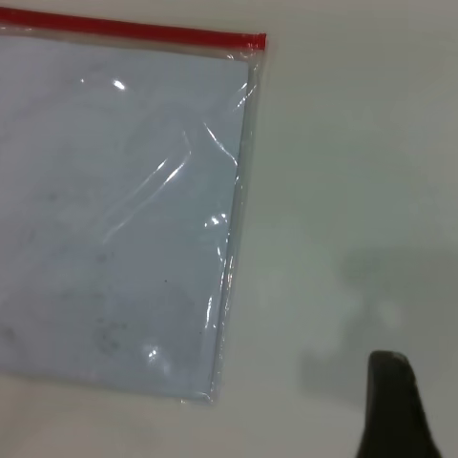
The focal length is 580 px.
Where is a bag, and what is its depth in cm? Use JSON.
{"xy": [106, 211], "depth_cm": 37.7}
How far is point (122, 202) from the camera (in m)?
0.378
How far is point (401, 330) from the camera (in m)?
0.365
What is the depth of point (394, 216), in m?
0.372
